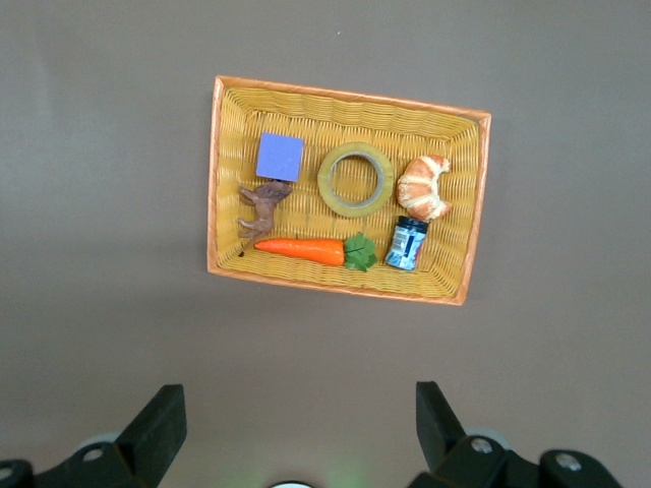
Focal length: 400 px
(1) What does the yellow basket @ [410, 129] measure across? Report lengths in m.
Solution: around 0.395 m
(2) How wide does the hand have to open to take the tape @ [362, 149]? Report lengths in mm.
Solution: around 114 mm
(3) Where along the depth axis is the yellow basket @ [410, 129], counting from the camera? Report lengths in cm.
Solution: around 59.2 cm
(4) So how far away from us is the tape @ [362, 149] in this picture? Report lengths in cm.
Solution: around 58.5 cm
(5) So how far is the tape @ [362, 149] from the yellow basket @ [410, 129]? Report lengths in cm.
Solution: around 8.0 cm
